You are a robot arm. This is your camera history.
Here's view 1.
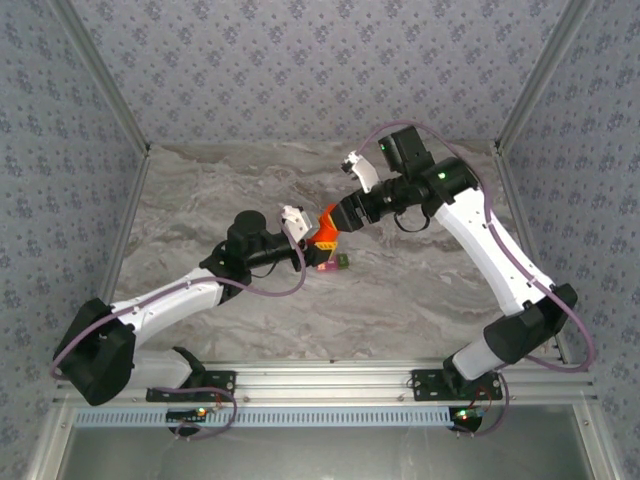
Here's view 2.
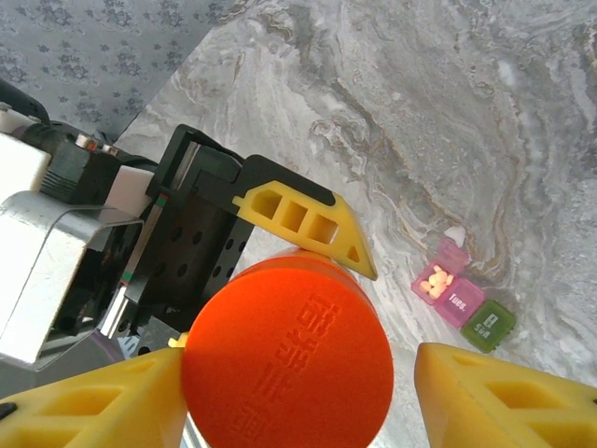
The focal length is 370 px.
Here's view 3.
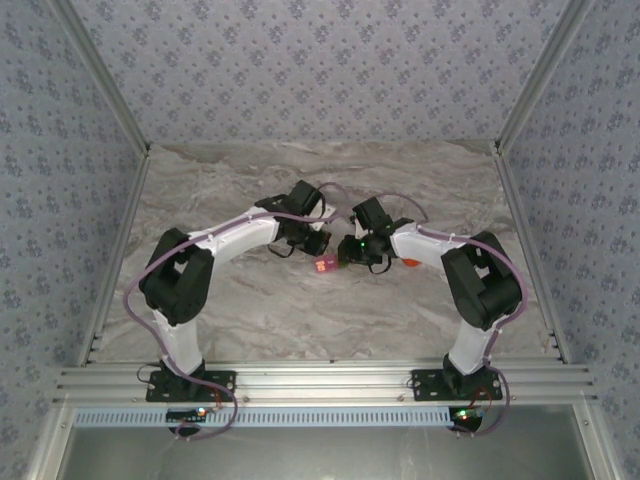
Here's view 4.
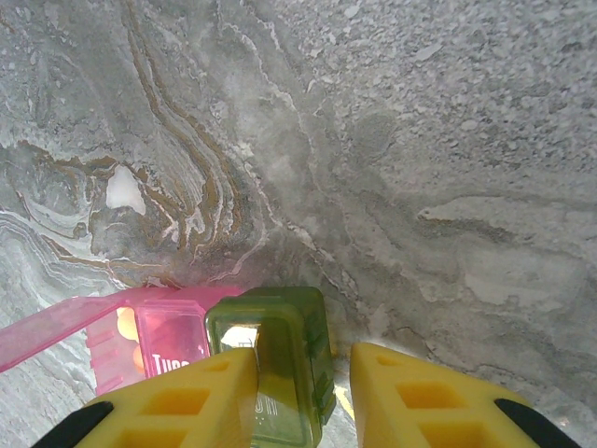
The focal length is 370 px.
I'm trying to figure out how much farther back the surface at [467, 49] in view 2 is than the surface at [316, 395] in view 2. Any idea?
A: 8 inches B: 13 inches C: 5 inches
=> B
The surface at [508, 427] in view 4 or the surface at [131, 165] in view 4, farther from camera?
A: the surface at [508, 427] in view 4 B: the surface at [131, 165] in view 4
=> B
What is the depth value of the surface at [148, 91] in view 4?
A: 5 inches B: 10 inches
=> A
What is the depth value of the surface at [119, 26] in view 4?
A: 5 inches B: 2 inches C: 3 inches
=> A
